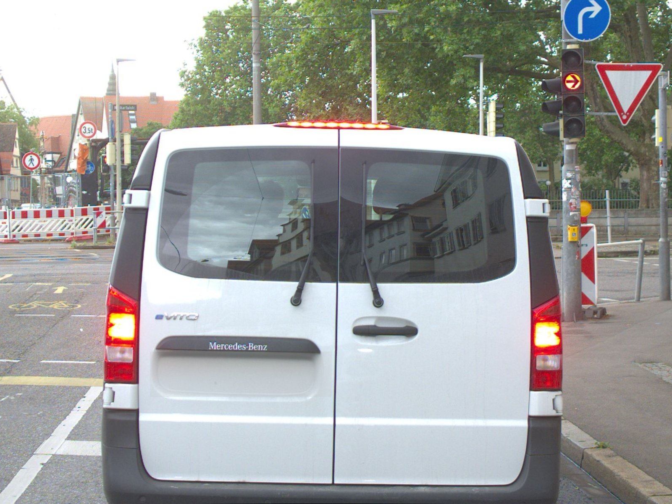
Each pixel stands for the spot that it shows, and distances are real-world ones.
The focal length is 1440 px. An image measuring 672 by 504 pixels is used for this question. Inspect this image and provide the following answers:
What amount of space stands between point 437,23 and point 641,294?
69.3 feet

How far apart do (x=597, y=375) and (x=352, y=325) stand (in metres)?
7.46

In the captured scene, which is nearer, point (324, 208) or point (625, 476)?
point (324, 208)

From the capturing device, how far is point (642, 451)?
866cm

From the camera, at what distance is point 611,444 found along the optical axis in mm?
8958

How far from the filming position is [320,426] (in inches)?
215

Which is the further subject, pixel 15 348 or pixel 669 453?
pixel 15 348

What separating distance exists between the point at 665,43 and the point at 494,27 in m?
7.59

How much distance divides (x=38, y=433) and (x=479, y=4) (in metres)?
34.3

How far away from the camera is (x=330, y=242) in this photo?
5.46 m

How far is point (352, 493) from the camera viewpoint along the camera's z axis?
5488 mm

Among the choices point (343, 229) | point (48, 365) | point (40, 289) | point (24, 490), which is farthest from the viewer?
point (40, 289)

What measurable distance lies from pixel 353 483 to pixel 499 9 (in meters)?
37.7

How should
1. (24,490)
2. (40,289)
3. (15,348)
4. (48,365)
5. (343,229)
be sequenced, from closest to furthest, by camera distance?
(343,229)
(24,490)
(48,365)
(15,348)
(40,289)

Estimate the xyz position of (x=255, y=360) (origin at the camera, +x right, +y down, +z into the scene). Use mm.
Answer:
(-303, 406, 5426)

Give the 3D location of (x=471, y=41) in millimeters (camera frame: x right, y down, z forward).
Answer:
(3903, -6050, 41628)

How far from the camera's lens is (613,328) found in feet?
55.4

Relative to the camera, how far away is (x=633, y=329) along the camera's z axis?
55.1 ft

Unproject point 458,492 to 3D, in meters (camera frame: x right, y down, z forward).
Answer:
(0.47, 0.90, 5.47)

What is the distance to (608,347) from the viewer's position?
15.0 metres

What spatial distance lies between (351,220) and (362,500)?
3.43 ft

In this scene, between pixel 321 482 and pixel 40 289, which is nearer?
pixel 321 482

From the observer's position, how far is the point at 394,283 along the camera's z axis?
542 centimetres
